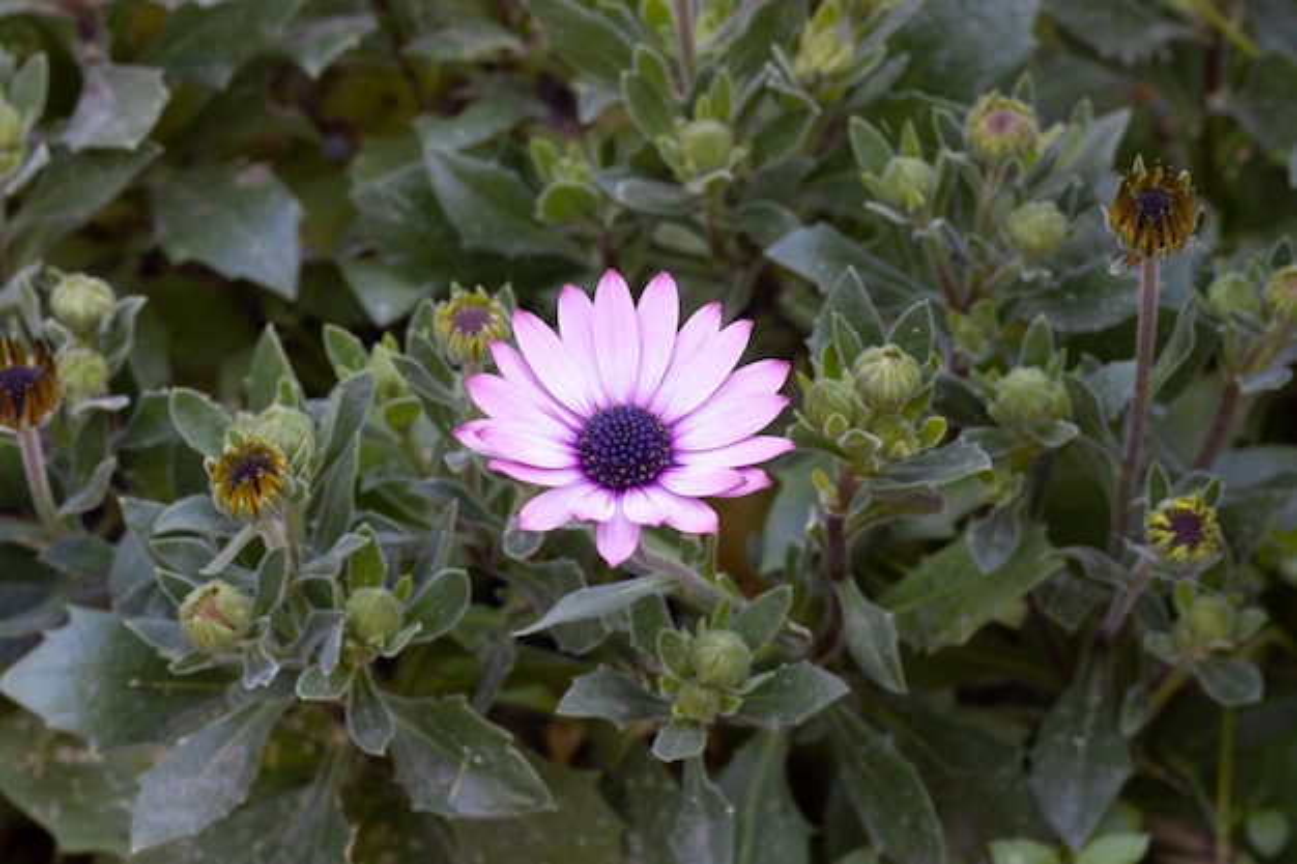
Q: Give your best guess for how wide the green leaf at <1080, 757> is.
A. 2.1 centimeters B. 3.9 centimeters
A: A
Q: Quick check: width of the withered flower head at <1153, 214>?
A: 1.8 centimeters
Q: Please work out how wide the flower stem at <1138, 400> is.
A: 0.3 centimeters
